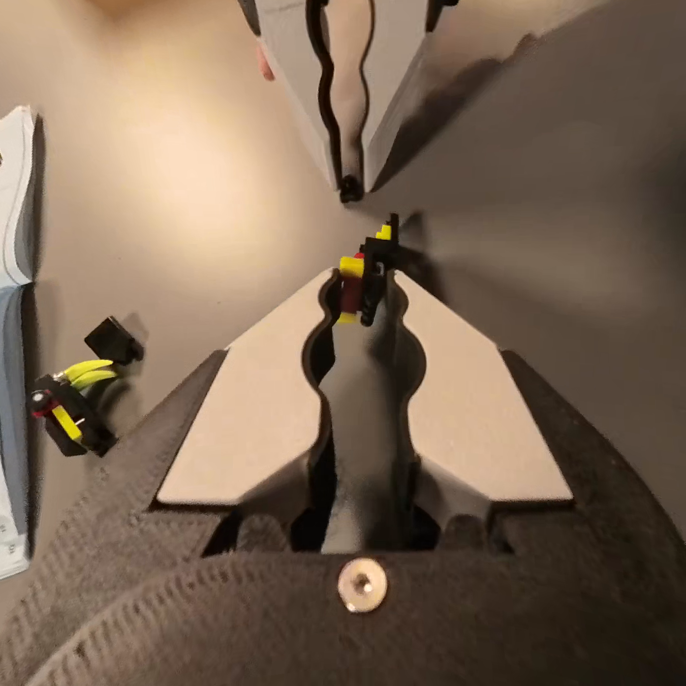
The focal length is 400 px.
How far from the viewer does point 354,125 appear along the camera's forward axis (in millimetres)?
195

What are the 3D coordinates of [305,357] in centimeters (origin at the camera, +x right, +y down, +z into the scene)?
(-0.8, 0.3, 9.4)

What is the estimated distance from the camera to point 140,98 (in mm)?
241

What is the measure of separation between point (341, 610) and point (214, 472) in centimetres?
3.1

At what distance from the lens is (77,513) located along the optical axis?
6.6 centimetres

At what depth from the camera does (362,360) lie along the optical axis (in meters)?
0.159

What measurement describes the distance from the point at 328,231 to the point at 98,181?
145 millimetres

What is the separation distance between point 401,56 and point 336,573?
16.0 centimetres

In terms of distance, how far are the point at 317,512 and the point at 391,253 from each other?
0.318ft

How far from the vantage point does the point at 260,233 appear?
0.621 feet

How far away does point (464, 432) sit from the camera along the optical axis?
7.5 centimetres

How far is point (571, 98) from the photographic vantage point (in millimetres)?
169

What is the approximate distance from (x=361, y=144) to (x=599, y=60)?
125mm

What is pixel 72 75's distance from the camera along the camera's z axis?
0.870 feet

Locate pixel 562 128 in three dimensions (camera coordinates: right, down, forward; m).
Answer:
(0.099, -0.097, 0.166)

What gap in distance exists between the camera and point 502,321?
5.86 inches

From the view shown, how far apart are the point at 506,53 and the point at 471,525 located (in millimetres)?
223

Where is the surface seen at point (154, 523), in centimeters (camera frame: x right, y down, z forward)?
(-2.8, 2.7, 6.5)
